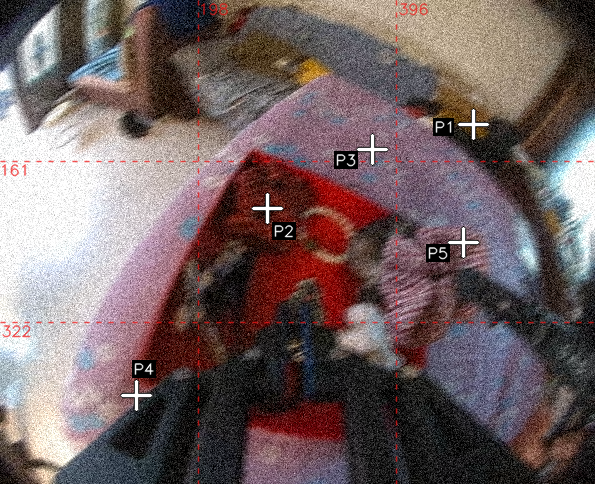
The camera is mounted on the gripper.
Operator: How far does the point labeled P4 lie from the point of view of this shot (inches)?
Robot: around 5.0 inches
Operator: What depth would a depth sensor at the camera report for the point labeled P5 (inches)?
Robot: around 5.0 inches
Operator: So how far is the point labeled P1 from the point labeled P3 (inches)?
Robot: around 44.4 inches
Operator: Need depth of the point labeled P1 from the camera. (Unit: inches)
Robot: around 33.7 inches
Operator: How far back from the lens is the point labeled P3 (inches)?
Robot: around 14.2 inches
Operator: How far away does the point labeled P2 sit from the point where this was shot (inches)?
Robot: around 8.1 inches
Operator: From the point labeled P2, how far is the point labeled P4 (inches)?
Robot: around 8.2 inches
